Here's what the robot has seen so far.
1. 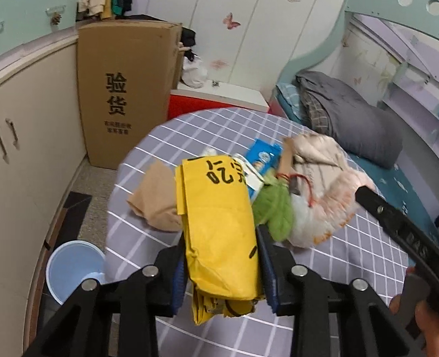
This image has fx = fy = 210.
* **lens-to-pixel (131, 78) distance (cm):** 78.1
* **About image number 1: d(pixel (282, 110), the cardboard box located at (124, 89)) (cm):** 107.3
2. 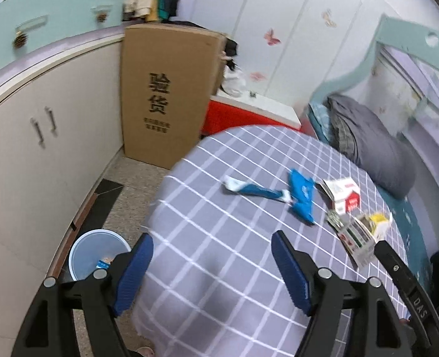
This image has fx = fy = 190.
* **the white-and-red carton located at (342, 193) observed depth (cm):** 29.4
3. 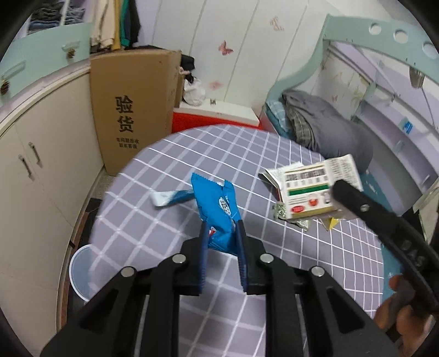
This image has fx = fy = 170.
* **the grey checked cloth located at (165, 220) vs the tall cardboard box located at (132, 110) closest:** grey checked cloth
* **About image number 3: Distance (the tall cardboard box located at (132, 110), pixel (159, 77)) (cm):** 22.9
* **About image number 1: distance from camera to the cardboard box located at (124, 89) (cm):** 81.0
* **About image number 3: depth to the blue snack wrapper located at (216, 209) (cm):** 14.3
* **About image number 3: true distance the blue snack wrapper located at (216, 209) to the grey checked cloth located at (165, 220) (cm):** 9.1
